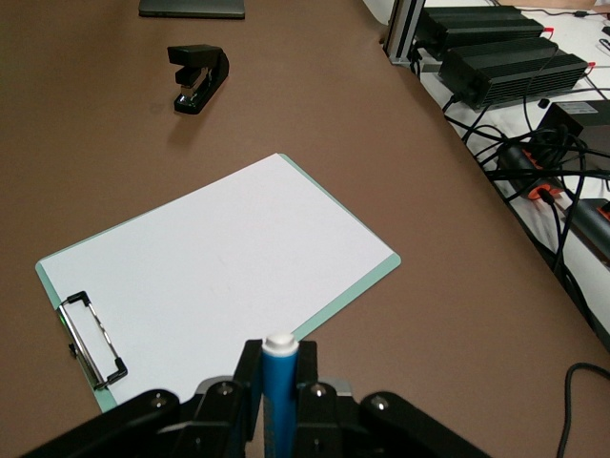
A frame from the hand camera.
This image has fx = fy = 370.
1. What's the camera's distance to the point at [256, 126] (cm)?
54.0 cm
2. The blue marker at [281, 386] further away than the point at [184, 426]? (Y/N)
Y
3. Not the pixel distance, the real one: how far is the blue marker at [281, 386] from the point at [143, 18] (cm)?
82.2 cm
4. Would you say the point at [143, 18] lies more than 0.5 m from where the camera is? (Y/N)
Y
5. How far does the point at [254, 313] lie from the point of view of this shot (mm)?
350 mm
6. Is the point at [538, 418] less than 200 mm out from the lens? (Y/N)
N
